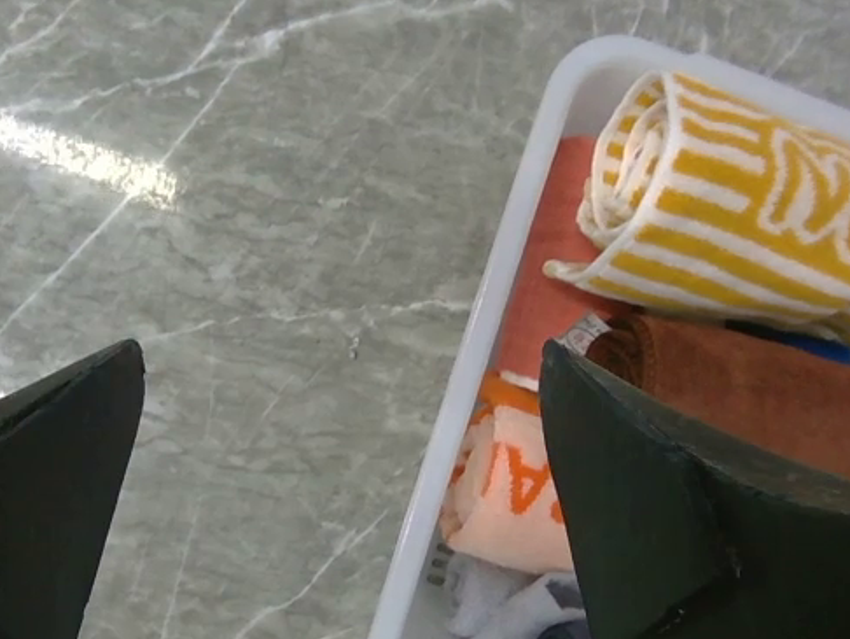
Could you tell me how far to the left or right the yellow-striped towel at pixel <723, 210> is from the fingers?
(a) right by 0.15 metres
(b) left by 0.15 metres
Answer: (a)
Estimate the left/right move needed to align the gripper with the white tray at pixel <579, 97>.
(a) left by 0.11 metres
(b) right by 0.11 metres
Answer: (b)
Are your fingers closer to the orange-lettered towel at pixel <501, 513> or the brown towel at pixel <835, 417>?
(a) the brown towel
(b) the orange-lettered towel
Answer: (b)
how far forward along the gripper's pointing direction is the yellow-striped towel at pixel <723, 210> relative to the finger tips
(a) 0.25 metres
(b) 0.12 metres
(c) 0.56 metres
Answer: (b)
